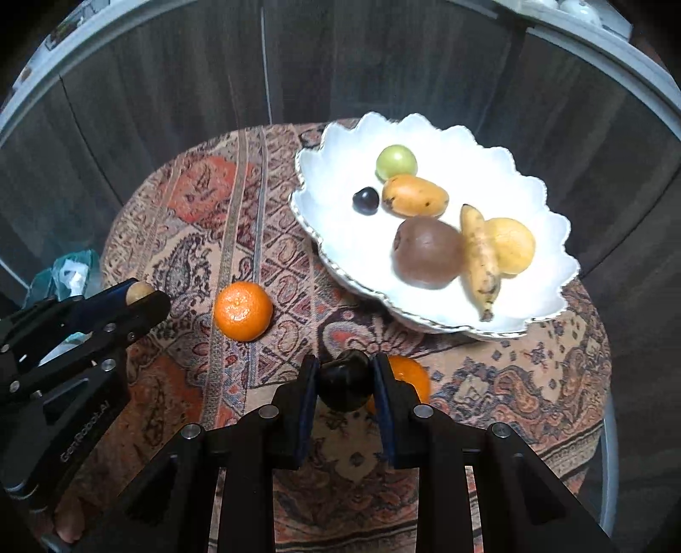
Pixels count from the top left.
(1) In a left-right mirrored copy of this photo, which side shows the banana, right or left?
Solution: left
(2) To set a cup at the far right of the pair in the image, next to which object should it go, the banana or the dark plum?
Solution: the banana
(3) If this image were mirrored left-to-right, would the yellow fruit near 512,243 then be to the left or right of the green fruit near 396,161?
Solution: left
